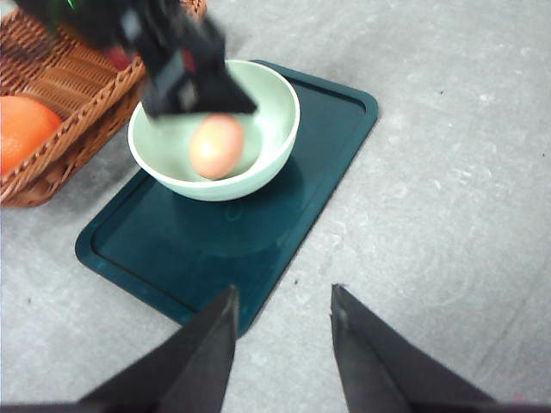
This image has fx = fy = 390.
Is the reddish-brown egg at <216, 146> set back farther from the camera than point <467, 385>? Answer yes or no.
Answer: yes
Determine whether point <521, 73> is positioned at a distance of less than 170 millimeters from the camera. Answer yes or no.
Answer: no
How far away from the viewer does point <341, 292> sit? In millimeters, please. Leave out the unit.
Answer: 119
What distance is point <9, 318> from the camera at? In millimeters, please. Leave out the unit.
Answer: 290
Point <482, 322> and the reddish-brown egg at <216, 146>: distance? In millimeters, please. Leave out the unit.
Answer: 227
Depth to point <149, 58>, please. In millimeters, please. Leave out the unit.
Answer: 244
